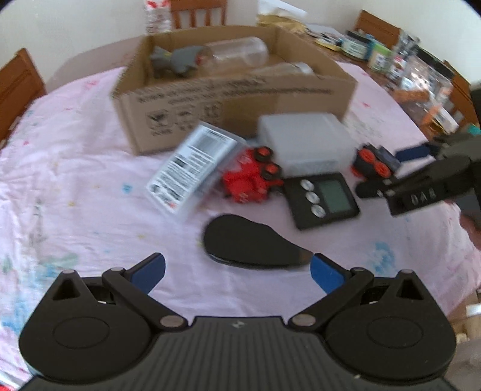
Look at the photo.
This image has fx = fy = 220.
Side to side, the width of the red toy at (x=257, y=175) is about 4.5 cm.
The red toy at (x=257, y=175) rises 2.9 cm from the table.
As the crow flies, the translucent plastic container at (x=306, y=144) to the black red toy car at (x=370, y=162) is 7.7 cm.
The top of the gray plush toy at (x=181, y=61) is 5.0 cm above the table.
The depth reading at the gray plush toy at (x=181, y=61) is 26.2 cm.
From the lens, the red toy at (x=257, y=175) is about 18.2 cm away.
